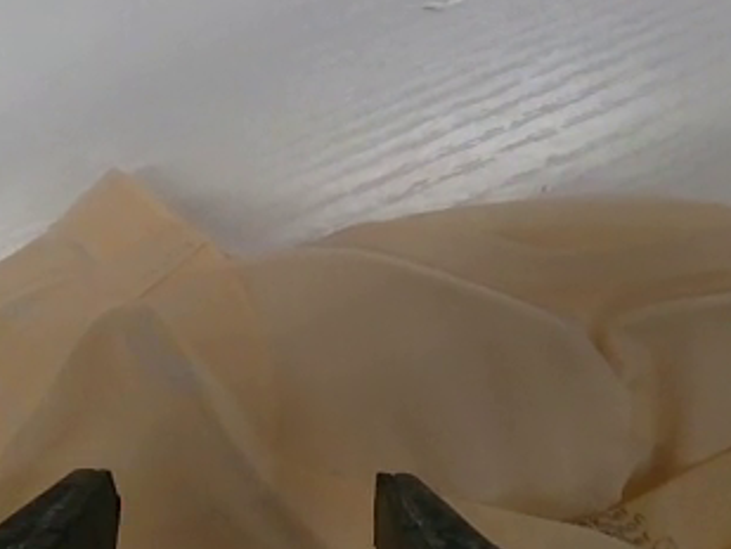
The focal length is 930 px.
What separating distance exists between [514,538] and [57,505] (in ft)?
0.311

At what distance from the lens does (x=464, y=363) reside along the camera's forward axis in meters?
0.191

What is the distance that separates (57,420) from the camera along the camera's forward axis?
0.179 m

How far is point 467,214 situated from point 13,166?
0.318 ft

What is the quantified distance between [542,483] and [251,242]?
7.9cm

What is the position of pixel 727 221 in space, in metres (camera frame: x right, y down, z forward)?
(0.076, -0.011, 0.205)

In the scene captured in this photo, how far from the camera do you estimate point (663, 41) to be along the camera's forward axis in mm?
216

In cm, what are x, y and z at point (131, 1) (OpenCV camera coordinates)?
(-4.9, -5.7, 19.7)

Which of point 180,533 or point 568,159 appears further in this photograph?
point 568,159

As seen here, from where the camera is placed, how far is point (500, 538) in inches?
7.04

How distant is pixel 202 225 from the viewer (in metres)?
0.200

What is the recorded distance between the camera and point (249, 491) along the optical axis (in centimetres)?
18.8

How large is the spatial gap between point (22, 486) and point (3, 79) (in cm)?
8.5

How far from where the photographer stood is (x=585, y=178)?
21.3 centimetres

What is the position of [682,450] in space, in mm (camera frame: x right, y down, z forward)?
(65, 37, 194)

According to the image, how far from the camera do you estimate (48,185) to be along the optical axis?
195 mm

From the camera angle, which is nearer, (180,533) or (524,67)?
(180,533)

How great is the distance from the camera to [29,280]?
0.180 m

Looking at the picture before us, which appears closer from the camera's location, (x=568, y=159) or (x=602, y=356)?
(x=602, y=356)

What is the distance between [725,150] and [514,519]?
0.322 feet
